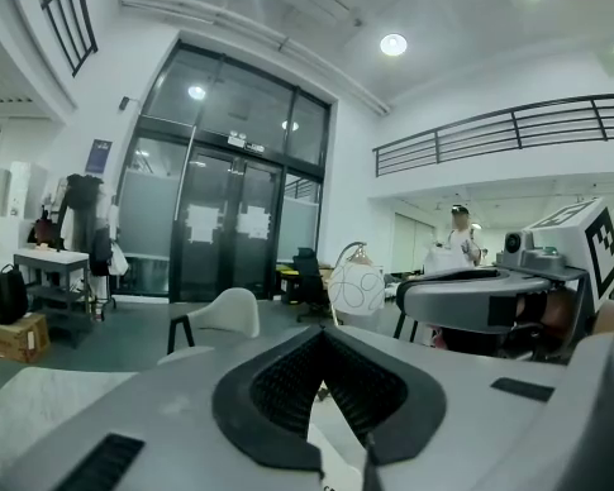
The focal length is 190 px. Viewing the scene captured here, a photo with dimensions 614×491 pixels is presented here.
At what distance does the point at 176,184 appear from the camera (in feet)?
8.154

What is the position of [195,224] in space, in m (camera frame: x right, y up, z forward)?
(-1.690, 0.300, 2.691)

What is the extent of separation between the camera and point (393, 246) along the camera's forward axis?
474.3cm

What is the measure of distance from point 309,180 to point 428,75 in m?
3.459

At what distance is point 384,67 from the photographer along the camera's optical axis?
9.116 feet

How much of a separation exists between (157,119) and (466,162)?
498.1cm

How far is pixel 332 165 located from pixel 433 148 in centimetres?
205.5

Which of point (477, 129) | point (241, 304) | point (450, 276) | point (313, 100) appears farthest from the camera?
point (313, 100)

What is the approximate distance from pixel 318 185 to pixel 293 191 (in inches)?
24.82

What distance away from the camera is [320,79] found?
327.8 centimetres

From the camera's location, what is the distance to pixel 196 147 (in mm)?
2560

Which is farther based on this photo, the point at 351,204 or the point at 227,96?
the point at 351,204

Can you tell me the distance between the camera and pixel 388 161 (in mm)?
3919

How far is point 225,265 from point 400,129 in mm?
4552

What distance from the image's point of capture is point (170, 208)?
2475 mm

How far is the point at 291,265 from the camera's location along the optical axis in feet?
11.902

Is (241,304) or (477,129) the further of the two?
(477,129)

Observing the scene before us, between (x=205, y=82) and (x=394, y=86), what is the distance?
12.725ft

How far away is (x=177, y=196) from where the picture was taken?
2466mm

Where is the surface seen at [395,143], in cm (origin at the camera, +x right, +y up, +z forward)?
(197.0, 227.9, 369.1)

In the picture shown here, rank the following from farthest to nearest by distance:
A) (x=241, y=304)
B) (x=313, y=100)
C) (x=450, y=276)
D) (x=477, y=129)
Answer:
1. (x=313, y=100)
2. (x=477, y=129)
3. (x=241, y=304)
4. (x=450, y=276)

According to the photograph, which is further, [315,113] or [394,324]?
[315,113]

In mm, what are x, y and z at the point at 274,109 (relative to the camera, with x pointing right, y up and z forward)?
(-674, 2639, 3210)
